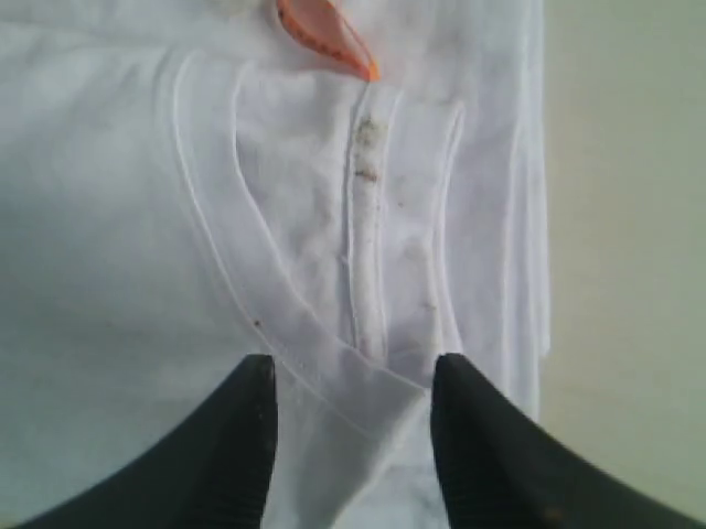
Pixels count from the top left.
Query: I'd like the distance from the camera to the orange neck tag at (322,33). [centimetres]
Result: 18.9cm.
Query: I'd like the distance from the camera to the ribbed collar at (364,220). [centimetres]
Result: 18.0cm.
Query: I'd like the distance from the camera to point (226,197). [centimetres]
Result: 19.2cm.
